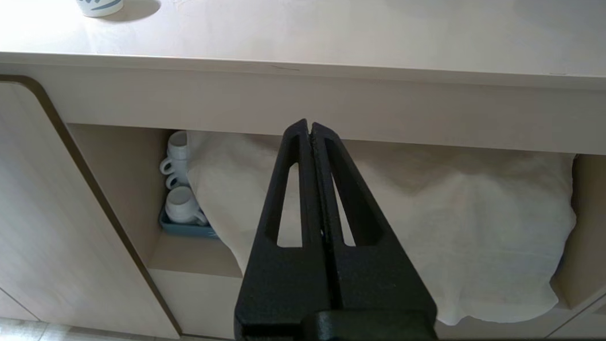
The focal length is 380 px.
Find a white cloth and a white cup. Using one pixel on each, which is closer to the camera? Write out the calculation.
White cloth: at (474, 202), depth ≈ 62.7 cm
White cup: at (183, 210), depth ≈ 76.3 cm
Comparison: 62.7 < 76.3
Closer: white cloth
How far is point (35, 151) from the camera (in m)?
0.503
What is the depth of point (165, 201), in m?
0.815
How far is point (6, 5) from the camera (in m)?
0.490
